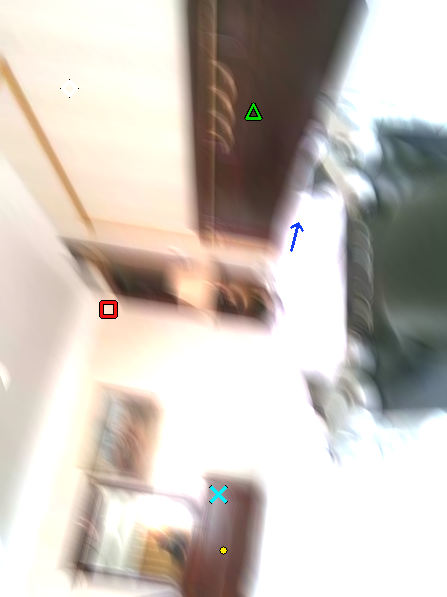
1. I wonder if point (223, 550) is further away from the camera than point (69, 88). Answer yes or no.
yes
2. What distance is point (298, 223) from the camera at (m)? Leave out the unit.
1.53
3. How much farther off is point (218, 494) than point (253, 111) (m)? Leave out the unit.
1.54
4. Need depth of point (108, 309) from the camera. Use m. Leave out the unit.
3.99
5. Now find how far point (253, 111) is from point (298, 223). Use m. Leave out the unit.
0.48
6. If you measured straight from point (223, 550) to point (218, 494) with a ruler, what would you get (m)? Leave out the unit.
0.40
